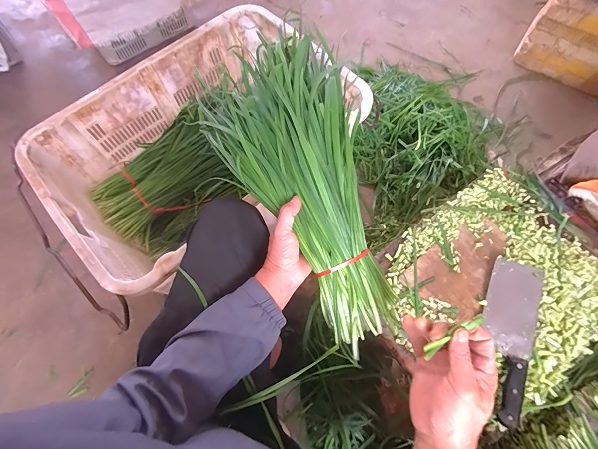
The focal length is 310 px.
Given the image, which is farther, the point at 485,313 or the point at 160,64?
the point at 160,64

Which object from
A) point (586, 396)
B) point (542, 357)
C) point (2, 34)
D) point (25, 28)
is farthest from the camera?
point (25, 28)

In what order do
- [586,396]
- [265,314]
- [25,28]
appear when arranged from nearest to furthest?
1. [265,314]
2. [586,396]
3. [25,28]

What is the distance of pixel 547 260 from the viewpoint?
2.064 feet

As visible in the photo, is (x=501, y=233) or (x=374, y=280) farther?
(x=501, y=233)

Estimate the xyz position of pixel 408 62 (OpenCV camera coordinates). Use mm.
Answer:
(448, -661, 1270)

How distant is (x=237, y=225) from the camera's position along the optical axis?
48.2cm

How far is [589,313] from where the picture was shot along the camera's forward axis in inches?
23.73

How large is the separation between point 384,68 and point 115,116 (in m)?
0.961

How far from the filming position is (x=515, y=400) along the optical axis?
0.518 meters

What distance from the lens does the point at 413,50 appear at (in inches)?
51.69

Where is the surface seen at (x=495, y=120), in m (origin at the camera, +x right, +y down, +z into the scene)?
(0.711, -0.377, 1.127)

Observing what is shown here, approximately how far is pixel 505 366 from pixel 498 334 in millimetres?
53

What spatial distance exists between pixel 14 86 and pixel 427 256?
1.551 metres

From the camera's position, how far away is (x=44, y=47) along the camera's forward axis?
1.257m

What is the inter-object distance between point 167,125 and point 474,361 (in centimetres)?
90.4

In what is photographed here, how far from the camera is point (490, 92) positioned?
3.868ft

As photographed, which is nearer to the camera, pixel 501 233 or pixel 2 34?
pixel 501 233

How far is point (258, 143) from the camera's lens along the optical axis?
500 mm

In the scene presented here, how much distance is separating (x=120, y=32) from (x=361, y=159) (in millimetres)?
883

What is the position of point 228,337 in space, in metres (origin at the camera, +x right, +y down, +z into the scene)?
(-0.094, 0.151, 0.414)

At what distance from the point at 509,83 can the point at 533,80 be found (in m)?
0.093

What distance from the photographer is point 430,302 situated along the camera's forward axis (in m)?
0.600
